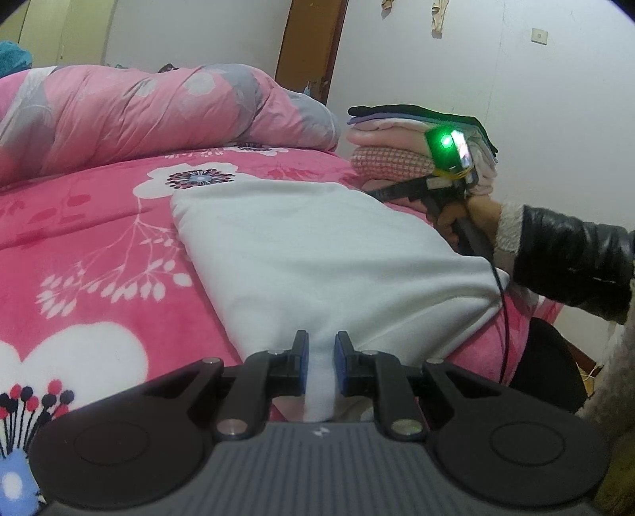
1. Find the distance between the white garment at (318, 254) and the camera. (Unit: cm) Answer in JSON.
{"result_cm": 20.7}
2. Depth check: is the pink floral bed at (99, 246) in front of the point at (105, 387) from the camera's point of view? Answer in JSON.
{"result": false}
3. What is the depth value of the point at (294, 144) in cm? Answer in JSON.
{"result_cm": 98.2}
